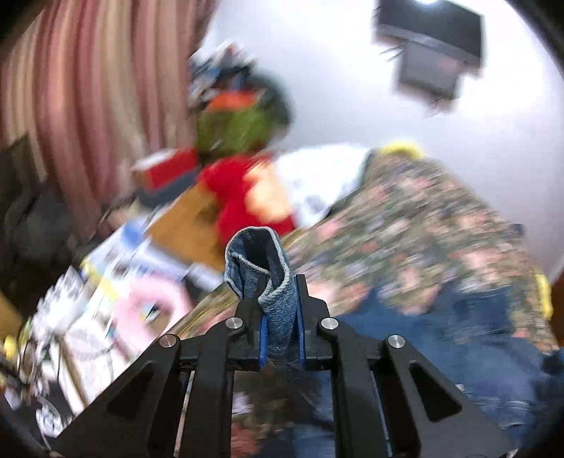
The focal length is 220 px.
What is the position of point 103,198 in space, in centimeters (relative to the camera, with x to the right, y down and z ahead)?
(-112.5, -18.5, 101.1)

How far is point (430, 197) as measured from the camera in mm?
545

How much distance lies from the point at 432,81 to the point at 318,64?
77.8 centimetres

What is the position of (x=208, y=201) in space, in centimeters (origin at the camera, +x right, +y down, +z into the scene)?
(-20.6, -7.2, 57.7)

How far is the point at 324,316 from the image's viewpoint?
8.4cm

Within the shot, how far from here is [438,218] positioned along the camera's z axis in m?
0.50

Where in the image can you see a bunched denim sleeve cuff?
[259, 268]

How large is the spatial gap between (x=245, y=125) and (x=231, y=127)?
0.321 ft

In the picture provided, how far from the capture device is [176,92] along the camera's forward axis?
116.3cm

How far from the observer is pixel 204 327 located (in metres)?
0.24

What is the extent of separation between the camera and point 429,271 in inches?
13.94

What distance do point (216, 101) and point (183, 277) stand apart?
1.15 meters

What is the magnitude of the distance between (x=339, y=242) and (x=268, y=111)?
1.37 meters

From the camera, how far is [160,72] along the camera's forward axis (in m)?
1.02

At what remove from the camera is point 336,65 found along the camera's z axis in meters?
1.13

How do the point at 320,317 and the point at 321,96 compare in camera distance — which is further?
the point at 321,96

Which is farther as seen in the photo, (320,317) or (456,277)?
(456,277)
